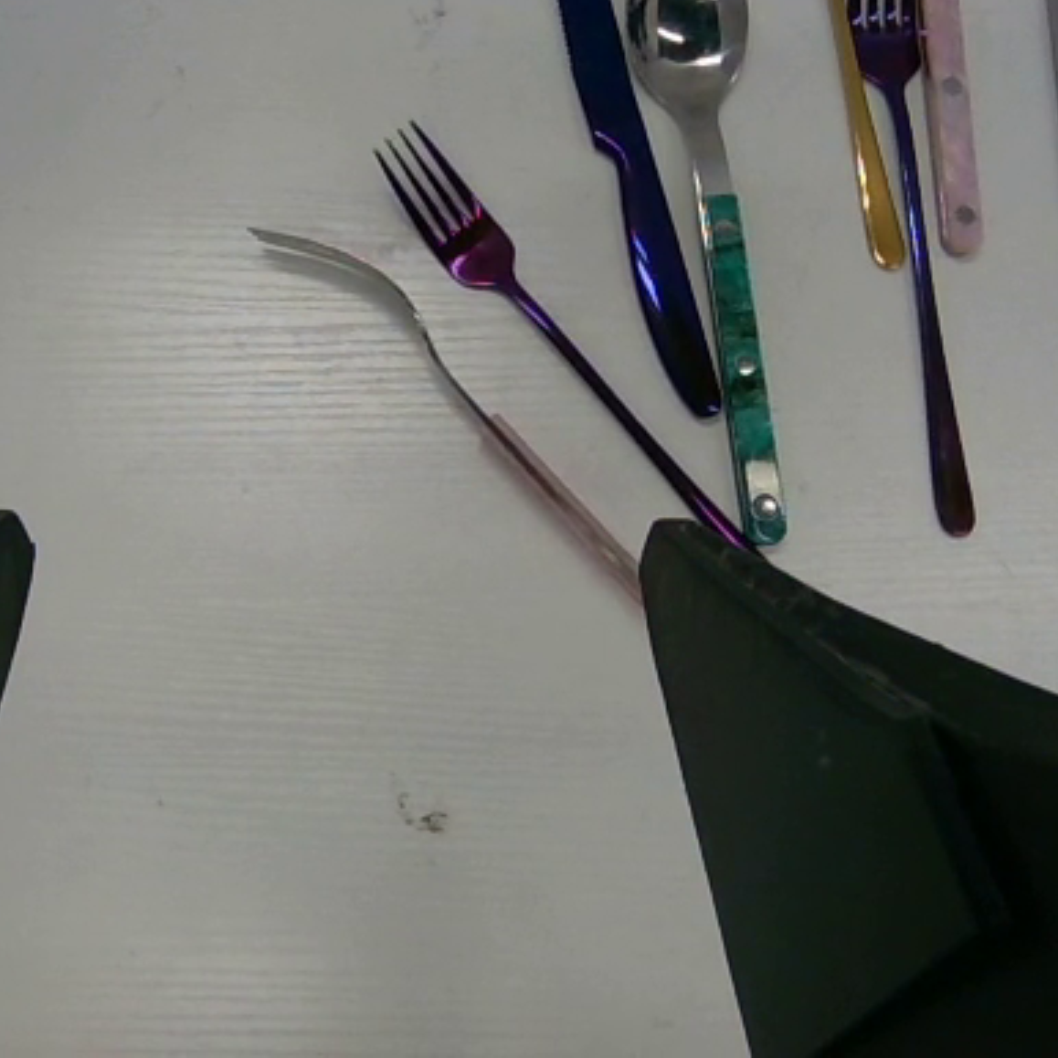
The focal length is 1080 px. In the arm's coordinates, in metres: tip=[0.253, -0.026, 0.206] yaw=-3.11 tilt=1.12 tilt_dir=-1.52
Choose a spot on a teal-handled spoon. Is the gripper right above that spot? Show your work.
Teal-handled spoon: pixel (692, 17)
Where the gripper would land: (378, 617)
Offset right in the image ≈ 0.105 m
Offset up in the image ≈ 0.194 m
Image right, in the arm's axes = (cos(yaw), sin(yaw)) = (cos(-3.11), sin(-3.11)) = (-1.000, -0.032)
Image up, in the arm's axes = (-sin(yaw), cos(yaw)) = (0.032, -1.000)
Move = offset right × image right + offset up × image up = 0.105 × (-1.000, -0.032) + 0.194 × (0.032, -1.000) = (-0.099, -0.197) m
Goal = tip + move = (0.253, -0.026) + (-0.099, -0.197) = (0.154, -0.223) m
Distance to move = √((-0.099)² + (-0.197)²) = 0.220 m
Lined up (within 0.02 m)? 0.220 ≥ 0.02, so no
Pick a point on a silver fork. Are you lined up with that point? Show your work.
Silver fork: pixel (379, 280)
Where the gripper would land: (378, 617)
Offset right in the image ≈ 0.001 m
Offset up in the image ≈ 0.112 m
Image right, in the arm's axes = (cos(yaw), sin(yaw)) = (cos(-3.11), sin(-3.11)) = (-1.000, -0.032)
Image up, in the arm's axes = (-sin(yaw), cos(yaw)) = (0.032, -1.000)
Move = offset right × image right + offset up × image up = 0.001 × (-1.000, -0.032) + 0.112 × (0.032, -1.000) = (0.003, -0.112) m
Goal = tip + move = (0.253, -0.026) + (0.003, -0.112) = (0.256, -0.138) m
Distance to move = √(0.003² + (-0.112)²) = 0.112 m
Lined up (within 0.02 m)? 0.112 ≥ 0.02, so no
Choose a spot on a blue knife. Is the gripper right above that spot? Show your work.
Blue knife: pixel (620, 154)
Where the gripper would land: (378, 617)
Offset right in the image ≈ 0.083 m
Offset up in the image ≈ 0.154 m
Image right, in the arm's axes = (cos(yaw), sin(yaw)) = (cos(-3.11), sin(-3.11)) = (-1.000, -0.032)
Image up, in the arm's axes = (-sin(yaw), cos(yaw)) = (0.032, -1.000)
Move = offset right × image right + offset up × image up = 0.083 × (-1.000, -0.032) + 0.154 × (0.032, -1.000) = (-0.078, -0.157) m
Goal = tip + move = (0.253, -0.026) + (-0.078, -0.157) = (0.175, -0.183) m
Distance to move = √((-0.078)² + (-0.157)²) = 0.175 m
Lined up (within 0.02 m)? 0.175 ≥ 0.02, so no
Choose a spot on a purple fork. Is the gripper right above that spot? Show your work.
Purple fork: pixel (453, 237)
Where the gripper would land: (378, 617)
Offset right in the image ≈ 0.026 m
Offset up in the image ≈ 0.126 m
Image right, in the arm's axes = (cos(yaw), sin(yaw)) = (cos(-3.11), sin(-3.11)) = (-1.000, -0.032)
Image up, in the arm's axes = (-sin(yaw), cos(yaw)) = (0.032, -1.000)
Move = offset right × image right + offset up × image up = 0.026 × (-1.000, -0.032) + 0.126 × (0.032, -1.000) = (-0.022, -0.127) m
Goal = tip + move = (0.253, -0.026) + (-0.022, -0.127) = (0.231, -0.153) m
Distance to move = √((-0.022)² + (-0.127)²) = 0.129 m
Lined up (within 0.02 m)? 0.129 ≥ 0.02, so no
